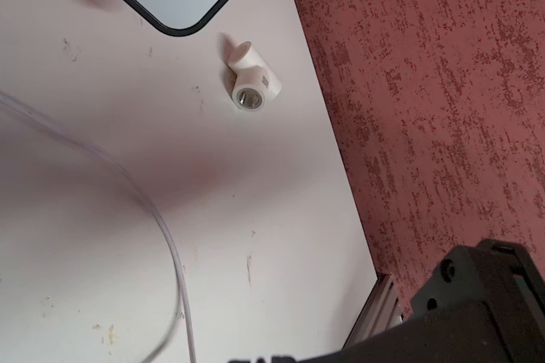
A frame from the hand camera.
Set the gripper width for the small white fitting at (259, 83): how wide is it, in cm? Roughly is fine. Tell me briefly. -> I'd say 6 cm.
